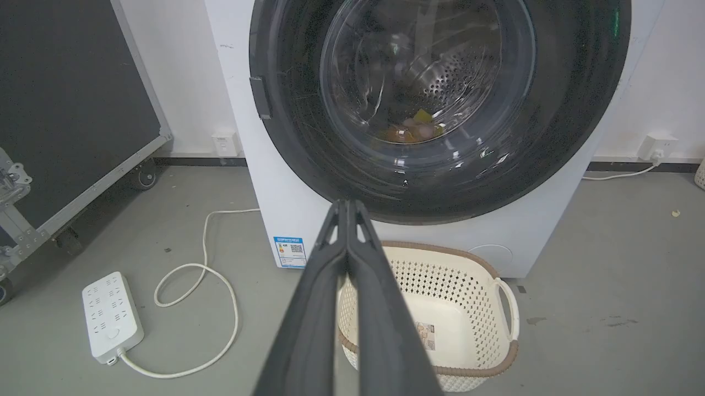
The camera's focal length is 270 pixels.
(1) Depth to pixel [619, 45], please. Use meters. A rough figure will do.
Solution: 0.30m
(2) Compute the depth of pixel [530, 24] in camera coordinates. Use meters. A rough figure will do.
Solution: 0.35m
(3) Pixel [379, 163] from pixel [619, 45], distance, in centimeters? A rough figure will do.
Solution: 36cm
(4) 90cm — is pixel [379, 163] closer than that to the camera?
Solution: yes
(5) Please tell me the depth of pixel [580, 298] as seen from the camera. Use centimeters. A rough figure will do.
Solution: 62cm
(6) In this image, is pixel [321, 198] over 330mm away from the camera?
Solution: yes
